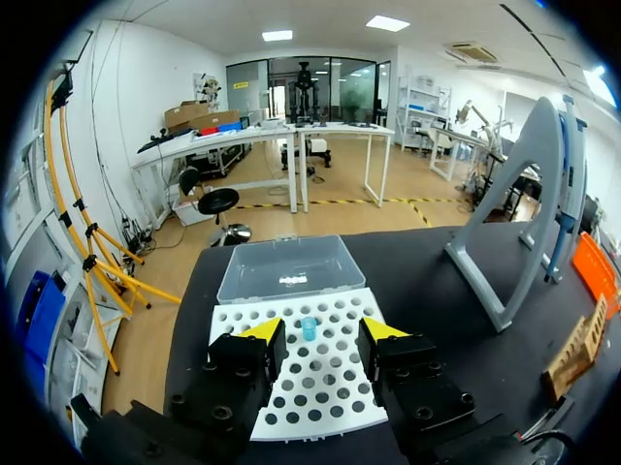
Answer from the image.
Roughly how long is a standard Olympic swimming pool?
50 metres.
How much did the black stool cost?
I can't tell from the photo.
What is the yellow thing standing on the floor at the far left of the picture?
It's a yellow tripod-style stand with its legs spread on the floor.
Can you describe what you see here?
You're looking across a bright lab or workshop, with your two yellow-tipped gripper fingers over a white perforated rack and a clear plastic container on a dark table, and white desks, a stool and a glass-walled area beyond.
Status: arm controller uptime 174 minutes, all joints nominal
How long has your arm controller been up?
174 minutes.
What depth does the camera see the point @ (320,392) at?
~0.10 m
